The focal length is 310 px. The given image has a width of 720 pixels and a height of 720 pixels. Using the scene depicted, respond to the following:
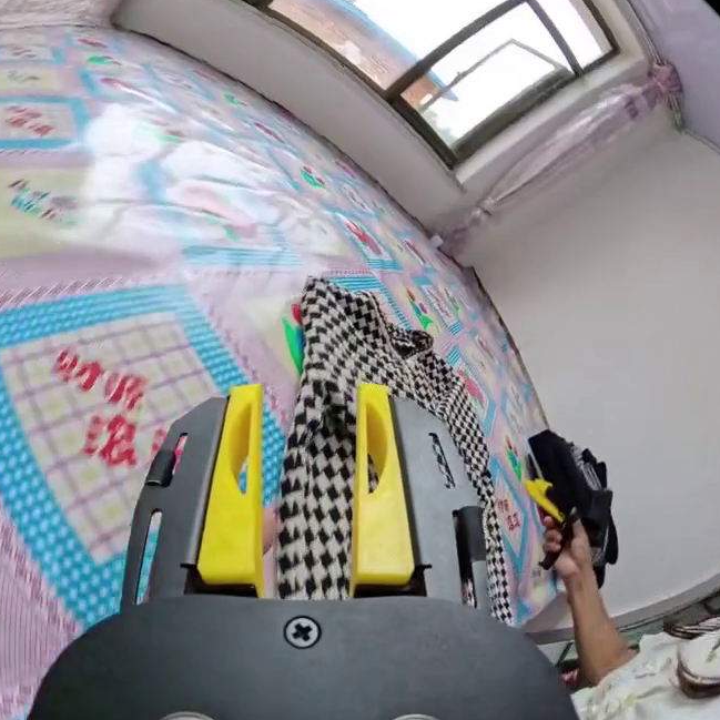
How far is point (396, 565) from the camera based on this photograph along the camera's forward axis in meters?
0.062

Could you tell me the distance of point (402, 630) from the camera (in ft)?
0.141

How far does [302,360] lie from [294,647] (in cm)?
36.4

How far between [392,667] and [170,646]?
39 millimetres

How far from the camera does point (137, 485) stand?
182 mm

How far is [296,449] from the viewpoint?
28.7 centimetres

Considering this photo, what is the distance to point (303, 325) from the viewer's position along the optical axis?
428mm

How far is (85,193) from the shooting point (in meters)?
0.249

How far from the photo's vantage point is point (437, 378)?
61.2cm

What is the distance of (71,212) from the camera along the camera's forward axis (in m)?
0.227

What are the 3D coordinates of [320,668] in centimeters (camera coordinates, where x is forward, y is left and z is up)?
(3.5, 0.5, -5.0)

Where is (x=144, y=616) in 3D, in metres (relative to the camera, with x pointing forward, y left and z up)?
(0.036, 0.038, -0.047)
